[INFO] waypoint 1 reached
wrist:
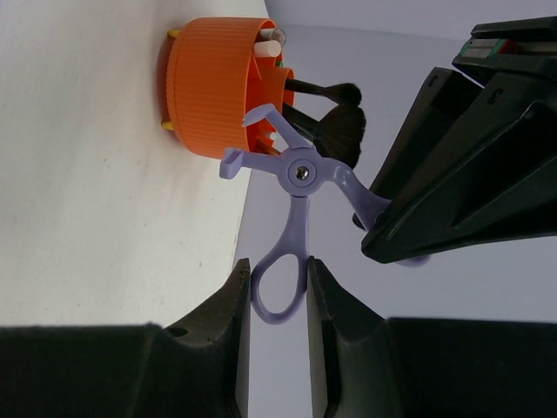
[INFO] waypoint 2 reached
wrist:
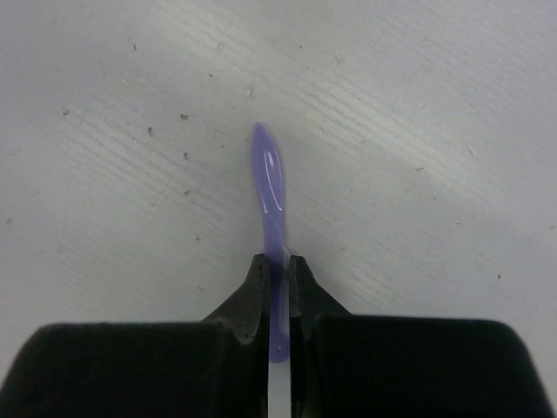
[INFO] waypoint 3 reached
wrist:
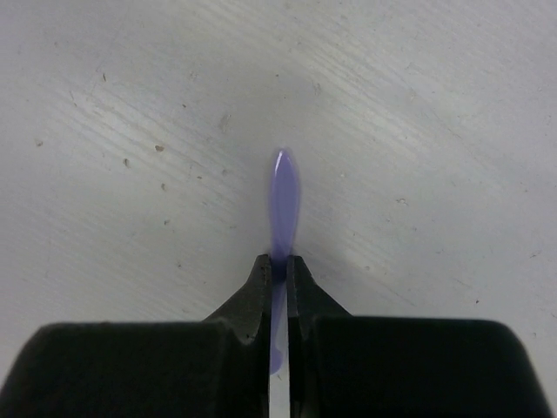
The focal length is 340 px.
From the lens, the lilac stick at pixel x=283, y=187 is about 14.0 cm away.
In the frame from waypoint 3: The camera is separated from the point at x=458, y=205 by 14.1 cm.
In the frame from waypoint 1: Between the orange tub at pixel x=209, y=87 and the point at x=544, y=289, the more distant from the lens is the point at x=544, y=289.
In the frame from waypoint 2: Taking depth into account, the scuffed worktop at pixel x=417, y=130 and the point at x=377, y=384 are 13.0 cm apart.
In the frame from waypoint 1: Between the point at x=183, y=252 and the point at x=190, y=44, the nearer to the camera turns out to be the point at x=190, y=44.
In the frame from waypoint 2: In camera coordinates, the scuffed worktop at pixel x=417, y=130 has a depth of 14.2 cm.
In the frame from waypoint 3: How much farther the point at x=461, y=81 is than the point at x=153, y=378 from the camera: 9.6 cm.
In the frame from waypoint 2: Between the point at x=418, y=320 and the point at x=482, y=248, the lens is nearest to the point at x=418, y=320.
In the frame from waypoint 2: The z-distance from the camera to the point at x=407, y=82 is 13.8 cm.
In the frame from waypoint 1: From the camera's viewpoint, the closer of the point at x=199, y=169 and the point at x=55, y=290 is the point at x=55, y=290.
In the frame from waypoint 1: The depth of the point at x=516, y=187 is 11.8 cm.
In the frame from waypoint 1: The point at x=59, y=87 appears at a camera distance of 22.4 cm.
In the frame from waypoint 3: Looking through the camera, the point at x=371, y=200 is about 14.1 cm away.
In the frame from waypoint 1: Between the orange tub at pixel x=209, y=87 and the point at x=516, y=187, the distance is 26.1 cm.
